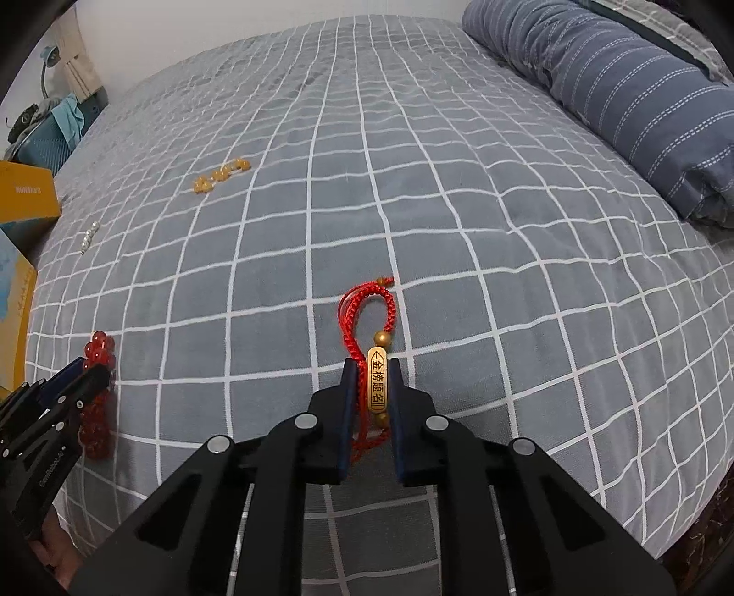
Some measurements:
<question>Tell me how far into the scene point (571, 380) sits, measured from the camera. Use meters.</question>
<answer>0.13 m</answer>
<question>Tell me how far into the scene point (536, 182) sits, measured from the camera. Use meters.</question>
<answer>0.20 m</answer>
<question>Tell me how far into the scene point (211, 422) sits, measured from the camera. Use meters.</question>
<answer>0.12 m</answer>
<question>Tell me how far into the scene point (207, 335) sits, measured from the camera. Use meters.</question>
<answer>0.14 m</answer>
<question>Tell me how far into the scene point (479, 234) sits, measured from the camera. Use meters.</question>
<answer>0.17 m</answer>
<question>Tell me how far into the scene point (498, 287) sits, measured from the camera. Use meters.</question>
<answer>0.16 m</answer>
